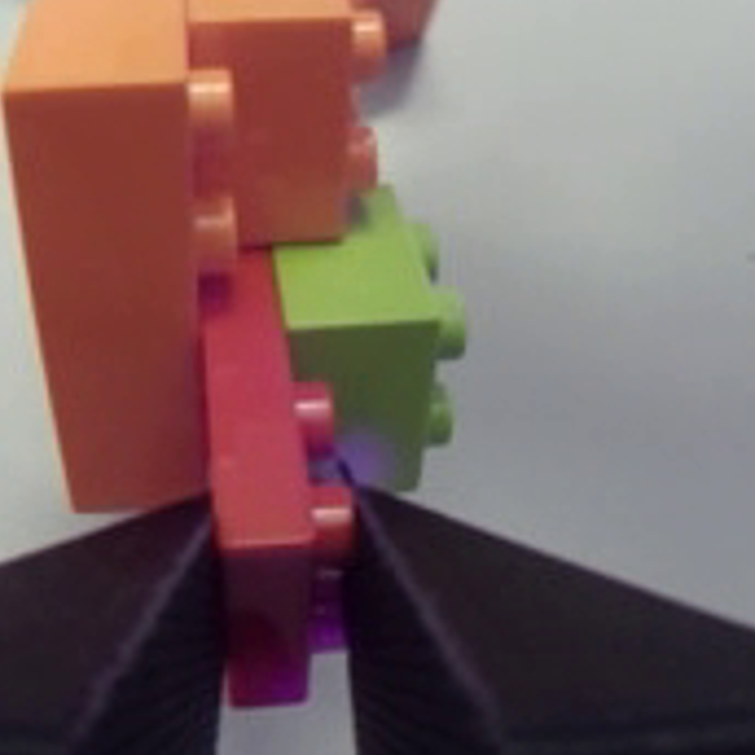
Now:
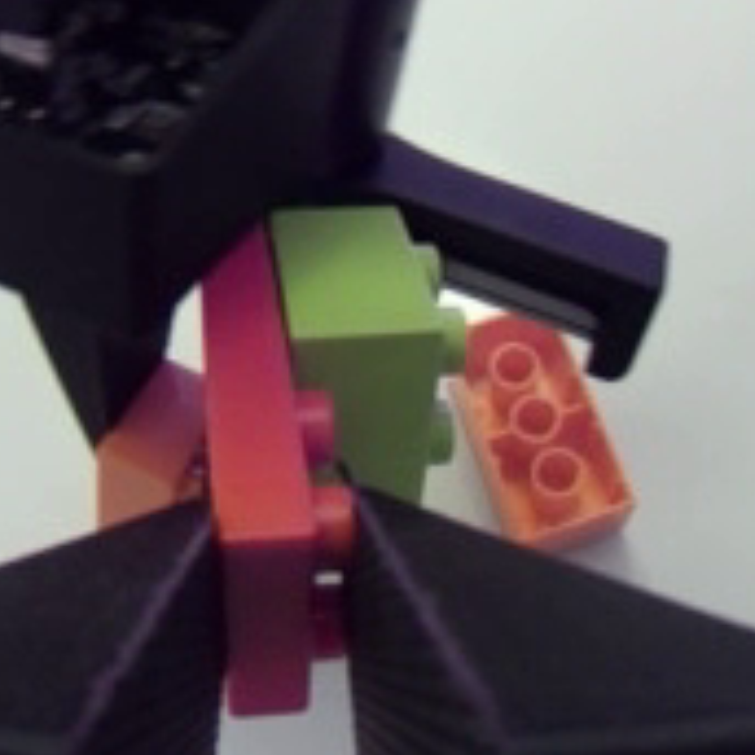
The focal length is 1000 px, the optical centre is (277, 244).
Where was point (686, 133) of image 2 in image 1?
out of view
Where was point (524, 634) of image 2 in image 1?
on the gripper
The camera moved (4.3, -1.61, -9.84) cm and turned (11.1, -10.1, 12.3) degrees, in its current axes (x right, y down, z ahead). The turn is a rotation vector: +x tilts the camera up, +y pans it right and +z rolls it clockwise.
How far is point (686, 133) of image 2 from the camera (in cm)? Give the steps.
Same point in image 1: out of view, so can't triangulate
Depth ~ 31.4 cm
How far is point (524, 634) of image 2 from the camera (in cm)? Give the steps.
Same point in image 1: it moves with the camera, so can't triangulate
Depth ~ 7.2 cm
